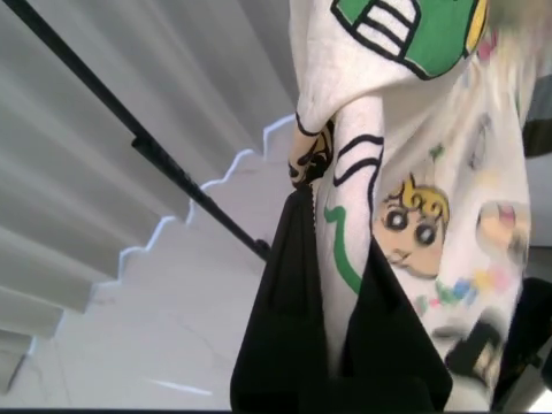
How far is point (174, 362) from me, looking through this camera in feet? Round it. Answer in JSON.
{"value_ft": 4}
How far is point (44, 374) from me, looking through this camera in feet? Round it. Answer in JSON.
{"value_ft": 5}
How far is point (229, 75) from me, looking through this camera in feet? Round it. Answer in JSON.
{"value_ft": 4}
How far is point (140, 144) from me, looking through this camera in feet? Round it. Answer in JSON.
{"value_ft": 2}
How far is point (274, 204) from me, looking through this camera in feet? Round it. Answer in JSON.
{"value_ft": 5}
